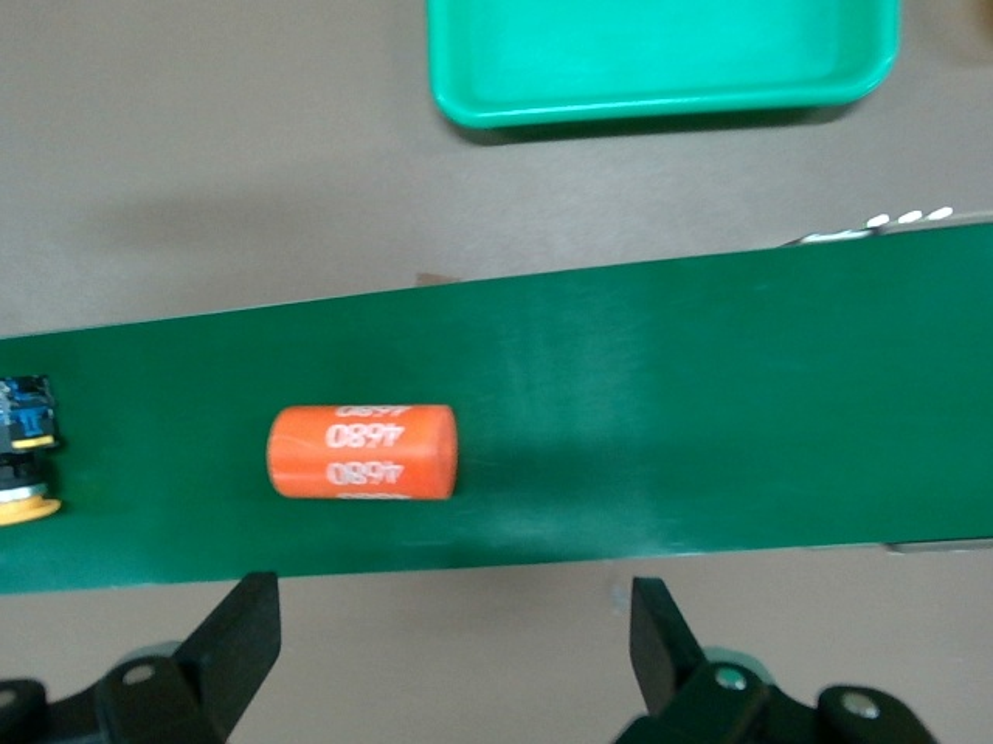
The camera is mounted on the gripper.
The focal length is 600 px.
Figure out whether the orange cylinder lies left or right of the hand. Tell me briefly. I'd say left.
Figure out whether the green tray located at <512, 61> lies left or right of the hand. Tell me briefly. I'd say right.
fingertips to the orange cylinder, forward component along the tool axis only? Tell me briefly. The orange cylinder is 4.8 inches ahead.
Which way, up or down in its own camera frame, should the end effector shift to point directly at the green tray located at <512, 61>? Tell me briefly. Needs to go up.
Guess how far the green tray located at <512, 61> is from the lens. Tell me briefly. 14.1 inches.
